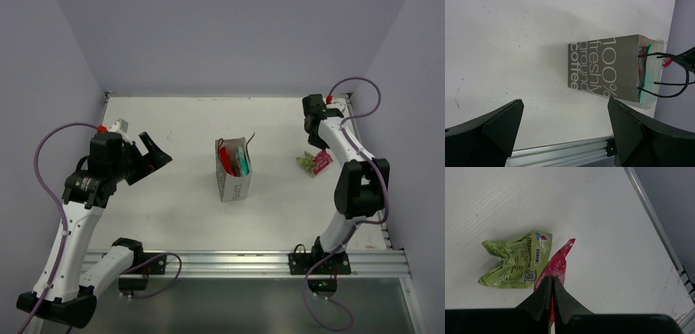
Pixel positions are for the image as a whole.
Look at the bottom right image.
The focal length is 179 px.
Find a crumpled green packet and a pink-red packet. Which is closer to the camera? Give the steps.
Crumpled green packet: at (515, 260), depth ≈ 23.6 cm
Pink-red packet: at (559, 265), depth ≈ 18.8 cm
Comparison: 18.8 < 23.6
Answer: pink-red packet
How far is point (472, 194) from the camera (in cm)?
22.5
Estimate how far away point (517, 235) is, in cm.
25.2
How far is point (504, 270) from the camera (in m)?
0.232
